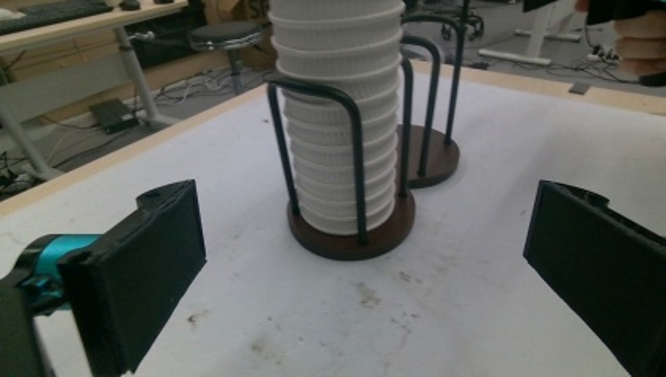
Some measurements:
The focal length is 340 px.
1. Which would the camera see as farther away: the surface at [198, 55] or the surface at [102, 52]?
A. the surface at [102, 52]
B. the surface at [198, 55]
B
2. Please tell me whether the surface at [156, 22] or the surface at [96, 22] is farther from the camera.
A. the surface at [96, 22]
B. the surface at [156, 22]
B
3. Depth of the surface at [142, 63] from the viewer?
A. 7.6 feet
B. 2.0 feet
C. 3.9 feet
A
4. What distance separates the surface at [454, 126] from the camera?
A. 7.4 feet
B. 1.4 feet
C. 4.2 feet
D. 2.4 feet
B
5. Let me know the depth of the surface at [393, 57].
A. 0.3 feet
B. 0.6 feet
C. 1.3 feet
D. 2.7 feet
B
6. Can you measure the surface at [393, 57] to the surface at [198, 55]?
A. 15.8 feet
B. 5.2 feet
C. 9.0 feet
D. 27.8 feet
C
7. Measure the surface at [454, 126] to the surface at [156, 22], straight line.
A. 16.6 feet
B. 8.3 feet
B
